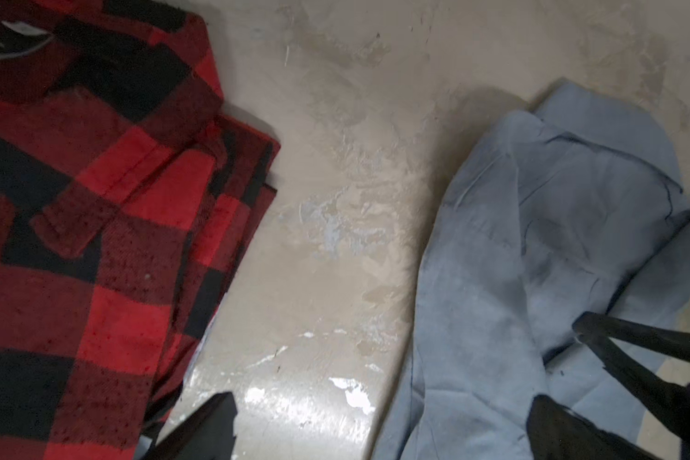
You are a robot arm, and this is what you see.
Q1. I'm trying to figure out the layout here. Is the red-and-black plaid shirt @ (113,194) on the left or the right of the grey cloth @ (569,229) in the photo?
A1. left

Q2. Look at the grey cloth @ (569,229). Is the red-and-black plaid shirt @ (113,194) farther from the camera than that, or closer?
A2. closer

